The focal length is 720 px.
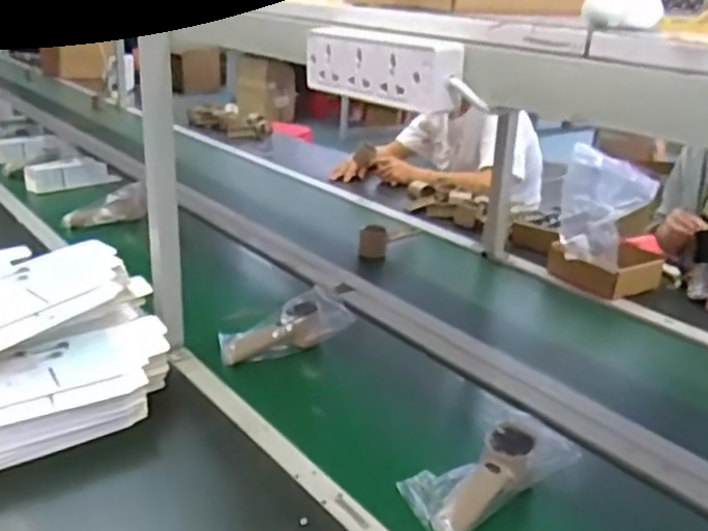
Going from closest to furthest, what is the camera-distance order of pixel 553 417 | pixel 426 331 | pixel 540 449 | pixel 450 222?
pixel 540 449 → pixel 553 417 → pixel 426 331 → pixel 450 222

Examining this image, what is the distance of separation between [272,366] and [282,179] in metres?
0.945

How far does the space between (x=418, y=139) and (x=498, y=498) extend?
149.8 centimetres

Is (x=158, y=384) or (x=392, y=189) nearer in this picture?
(x=158, y=384)

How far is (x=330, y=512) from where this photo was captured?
29.57 inches

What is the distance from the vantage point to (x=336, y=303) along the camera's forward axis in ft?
3.567

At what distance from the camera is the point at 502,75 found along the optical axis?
50.5cm

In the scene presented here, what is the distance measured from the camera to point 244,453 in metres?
0.853

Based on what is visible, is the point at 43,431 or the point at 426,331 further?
the point at 426,331

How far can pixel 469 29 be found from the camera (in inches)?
20.55

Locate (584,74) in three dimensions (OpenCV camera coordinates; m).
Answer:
(0.145, -0.120, 0.452)

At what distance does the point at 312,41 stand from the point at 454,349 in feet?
1.963

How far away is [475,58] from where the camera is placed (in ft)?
1.711

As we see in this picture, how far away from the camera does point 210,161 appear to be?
210.3 centimetres

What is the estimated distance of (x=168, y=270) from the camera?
0.996 m

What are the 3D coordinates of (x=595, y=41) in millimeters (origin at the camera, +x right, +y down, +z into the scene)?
(149, -138, 445)

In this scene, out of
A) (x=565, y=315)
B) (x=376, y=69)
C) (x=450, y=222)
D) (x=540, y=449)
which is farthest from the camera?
(x=450, y=222)

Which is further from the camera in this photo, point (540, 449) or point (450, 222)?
point (450, 222)

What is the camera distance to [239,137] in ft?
8.024

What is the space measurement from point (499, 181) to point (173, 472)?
828 millimetres

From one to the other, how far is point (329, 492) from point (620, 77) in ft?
1.757

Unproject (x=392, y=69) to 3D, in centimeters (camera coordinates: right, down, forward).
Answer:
(3.0, -14.9, 54.9)

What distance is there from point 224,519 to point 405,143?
1497mm
